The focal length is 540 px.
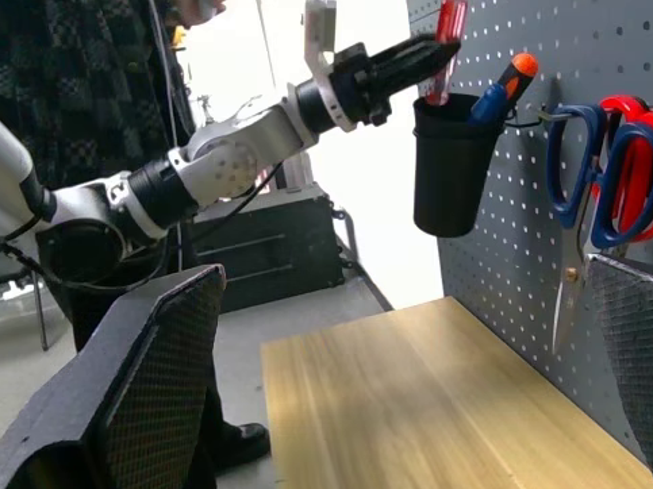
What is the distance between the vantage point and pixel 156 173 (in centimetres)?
45.9

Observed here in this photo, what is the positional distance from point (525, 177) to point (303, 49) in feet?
0.78

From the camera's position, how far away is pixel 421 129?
44.0 cm

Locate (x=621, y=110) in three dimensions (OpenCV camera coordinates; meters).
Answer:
(0.172, -0.079, 0.300)

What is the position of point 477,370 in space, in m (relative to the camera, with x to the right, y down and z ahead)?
(0.166, 0.138, 0.574)

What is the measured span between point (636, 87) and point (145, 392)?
370mm

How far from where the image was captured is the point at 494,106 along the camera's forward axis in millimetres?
407

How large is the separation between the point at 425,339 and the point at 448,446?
0.21 metres

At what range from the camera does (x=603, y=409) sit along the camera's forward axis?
45.1 centimetres

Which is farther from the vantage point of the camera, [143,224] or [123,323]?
[143,224]

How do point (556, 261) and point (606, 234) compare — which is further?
point (556, 261)

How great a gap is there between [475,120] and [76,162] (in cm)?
65.3

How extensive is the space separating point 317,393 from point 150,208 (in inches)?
11.08

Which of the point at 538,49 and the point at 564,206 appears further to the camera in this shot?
the point at 538,49

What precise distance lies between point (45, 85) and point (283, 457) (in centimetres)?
65.3

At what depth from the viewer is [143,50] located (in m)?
0.90

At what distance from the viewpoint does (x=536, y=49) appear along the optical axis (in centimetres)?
43.7

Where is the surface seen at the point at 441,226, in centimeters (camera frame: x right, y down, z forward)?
(10.8, -1.7, 49.5)

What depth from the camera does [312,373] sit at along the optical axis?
2.128 feet

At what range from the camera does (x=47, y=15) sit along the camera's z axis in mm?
812

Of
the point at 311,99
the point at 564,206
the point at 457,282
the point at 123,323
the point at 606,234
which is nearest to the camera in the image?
the point at 123,323

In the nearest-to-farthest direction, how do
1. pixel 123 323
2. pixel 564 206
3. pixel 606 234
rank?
pixel 123 323
pixel 606 234
pixel 564 206

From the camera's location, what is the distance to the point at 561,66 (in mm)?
406
